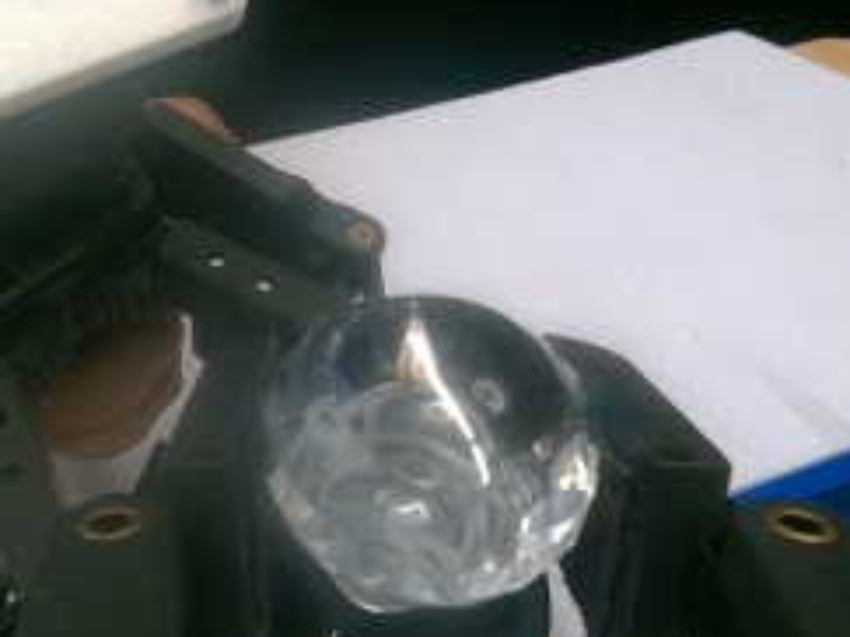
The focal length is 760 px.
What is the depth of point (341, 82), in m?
1.016
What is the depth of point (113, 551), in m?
0.067
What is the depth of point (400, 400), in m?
0.084
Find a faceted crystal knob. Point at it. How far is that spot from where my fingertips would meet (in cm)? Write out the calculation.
Where the fingertips would meet: pixel (408, 421), depth ≈ 11.2 cm
Faceted crystal knob: pixel (435, 456), depth ≈ 8.0 cm
Ahead = object depth - fingertip depth = 8.0 - 11.2 = -3.2 cm
Right of the fingertips ≈ 0.0 cm
Down from the fingertips ≈ 0.2 cm
Straight-line distance = √(ahead² + right² + down²) = √((-3.2)² + 0.0² + 0.2²) = 3.2 cm
